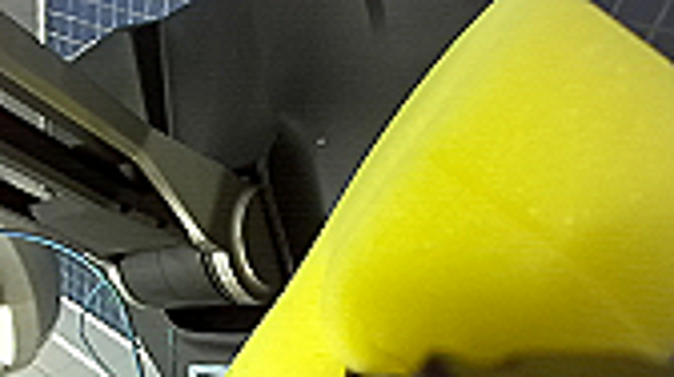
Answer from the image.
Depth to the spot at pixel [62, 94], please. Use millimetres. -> 221 mm
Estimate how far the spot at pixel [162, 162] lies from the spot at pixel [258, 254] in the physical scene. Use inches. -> 4.7 in
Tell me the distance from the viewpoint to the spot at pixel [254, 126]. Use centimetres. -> 42.9 cm
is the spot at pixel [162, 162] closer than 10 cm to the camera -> nope
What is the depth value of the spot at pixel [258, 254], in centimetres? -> 33.2 cm
